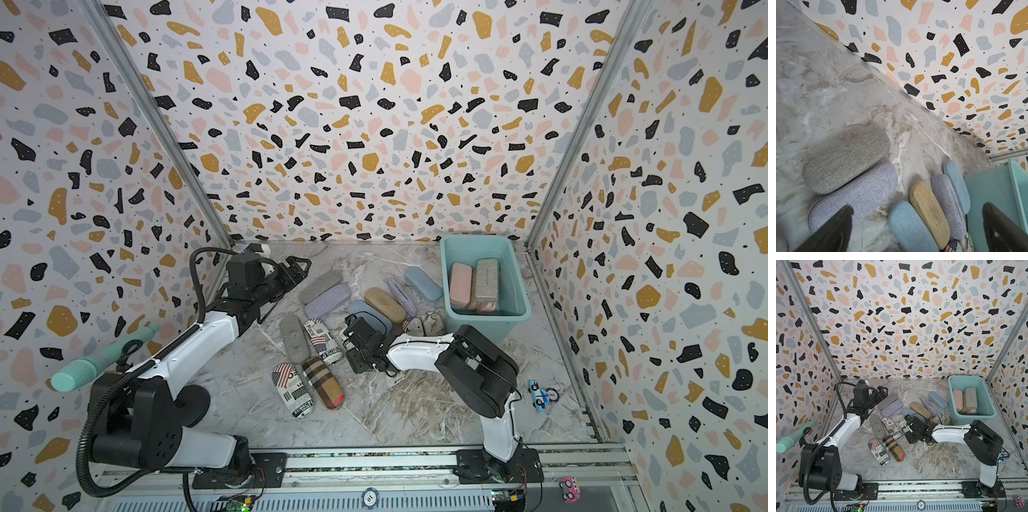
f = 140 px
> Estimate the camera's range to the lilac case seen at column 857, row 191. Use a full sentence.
Looking through the camera, the lilac case seen at column 857, row 191 is about 232 mm away.
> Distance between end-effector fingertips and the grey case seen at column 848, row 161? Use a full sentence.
Measured at the fingertips, my distance to the grey case seen at column 848, row 161 is 182 mm.
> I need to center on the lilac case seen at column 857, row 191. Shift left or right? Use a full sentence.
From the hand's current position, the lilac case seen at column 857, row 191 is to the left.
